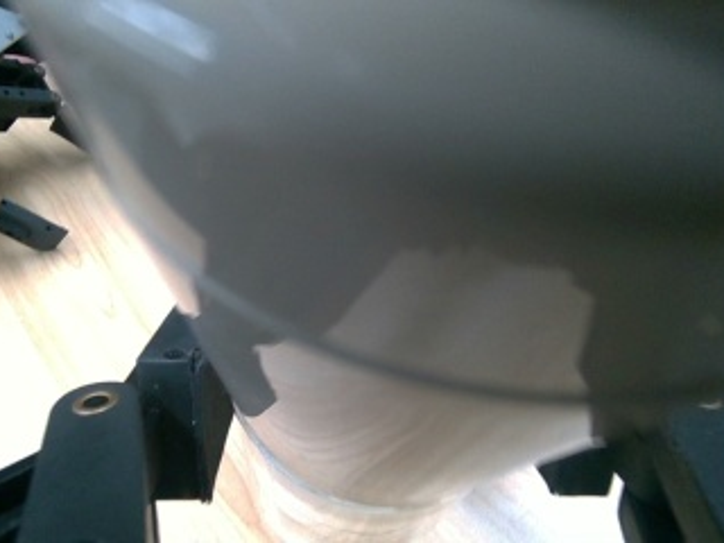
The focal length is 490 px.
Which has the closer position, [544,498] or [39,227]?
[544,498]

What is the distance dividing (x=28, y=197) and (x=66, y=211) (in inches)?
1.35

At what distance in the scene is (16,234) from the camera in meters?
0.268

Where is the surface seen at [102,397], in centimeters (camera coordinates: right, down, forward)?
(-3.7, 1.8, 6.7)

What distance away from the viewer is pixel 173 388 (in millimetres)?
72

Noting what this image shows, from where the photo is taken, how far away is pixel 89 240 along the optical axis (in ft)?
0.987

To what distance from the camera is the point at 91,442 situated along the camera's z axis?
5.8 cm

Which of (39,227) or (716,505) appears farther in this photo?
(39,227)

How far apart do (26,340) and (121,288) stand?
0.057 metres

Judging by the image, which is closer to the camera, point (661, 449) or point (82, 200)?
point (661, 449)

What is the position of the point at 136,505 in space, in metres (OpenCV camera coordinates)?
(-0.024, 0.025, 0.050)

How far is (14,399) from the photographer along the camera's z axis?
23.2 cm

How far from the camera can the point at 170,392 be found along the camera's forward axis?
0.072 m

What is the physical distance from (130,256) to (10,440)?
0.395 ft

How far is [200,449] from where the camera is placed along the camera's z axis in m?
0.072

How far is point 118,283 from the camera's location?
11.10 inches

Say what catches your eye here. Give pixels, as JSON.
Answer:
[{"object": "rounded glass", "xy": [428, 227]}]

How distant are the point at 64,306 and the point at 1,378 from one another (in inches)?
1.96
